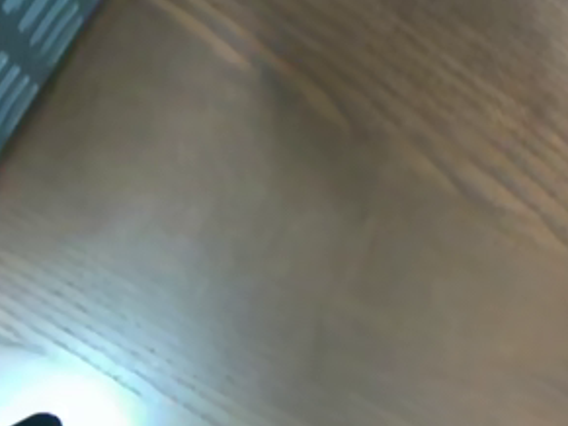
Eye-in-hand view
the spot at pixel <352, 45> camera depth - 367 millimetres
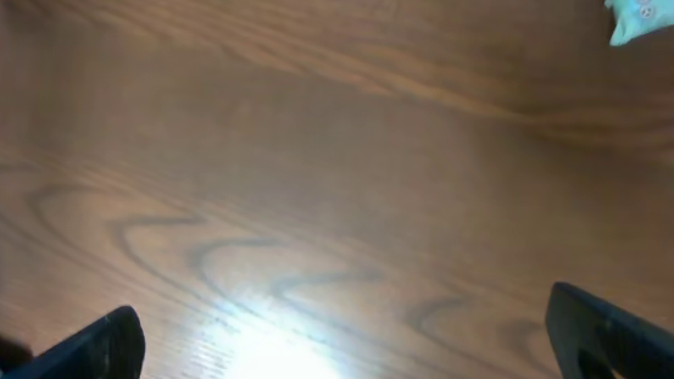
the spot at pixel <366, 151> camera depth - 411 millimetres
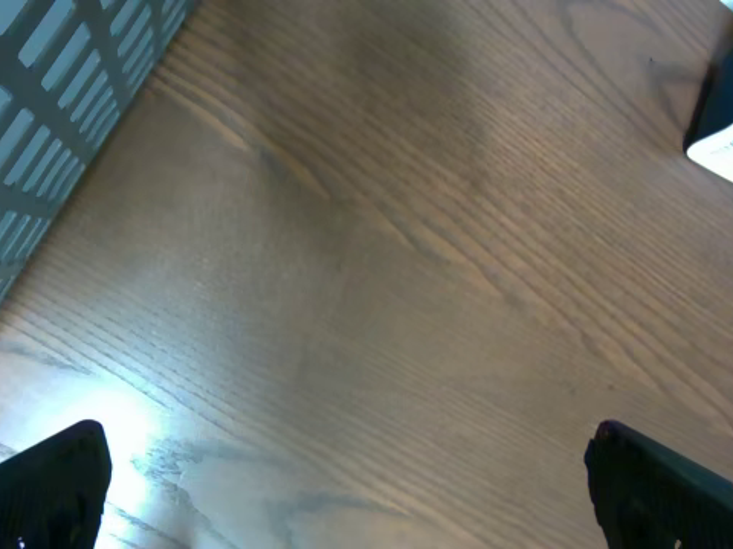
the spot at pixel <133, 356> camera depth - 327 millimetres
